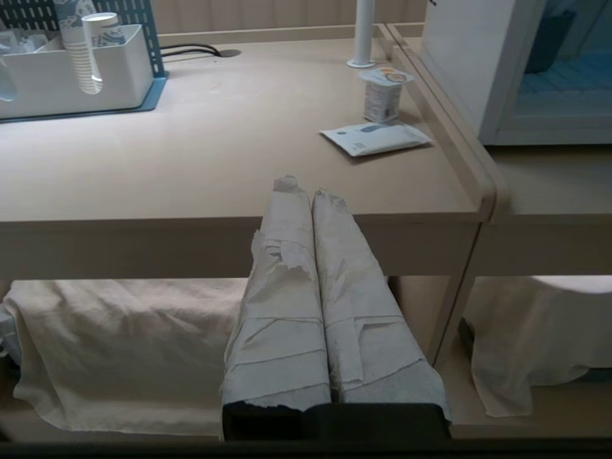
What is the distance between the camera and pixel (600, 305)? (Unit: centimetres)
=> 72.2 centimetres
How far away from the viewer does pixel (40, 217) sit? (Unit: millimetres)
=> 449 millimetres
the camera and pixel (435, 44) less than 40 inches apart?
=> Yes
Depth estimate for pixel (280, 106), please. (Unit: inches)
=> 26.7 inches
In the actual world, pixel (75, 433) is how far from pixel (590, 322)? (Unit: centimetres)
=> 96.7 centimetres
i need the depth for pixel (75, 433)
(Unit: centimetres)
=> 78.2 centimetres
